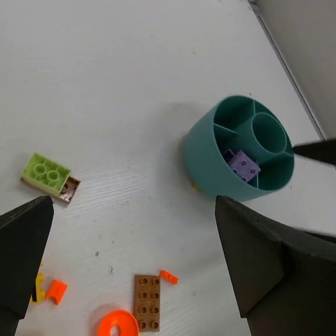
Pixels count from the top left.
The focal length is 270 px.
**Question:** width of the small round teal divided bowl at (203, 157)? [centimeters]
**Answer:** I'd put it at 14.7 centimeters.

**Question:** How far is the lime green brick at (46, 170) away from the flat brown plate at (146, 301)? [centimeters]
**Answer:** About 19.8 centimeters apart.

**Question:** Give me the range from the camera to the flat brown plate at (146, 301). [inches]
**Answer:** Maybe 13.0 inches.

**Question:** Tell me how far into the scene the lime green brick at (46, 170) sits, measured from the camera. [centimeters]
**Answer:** About 32.0 centimeters.

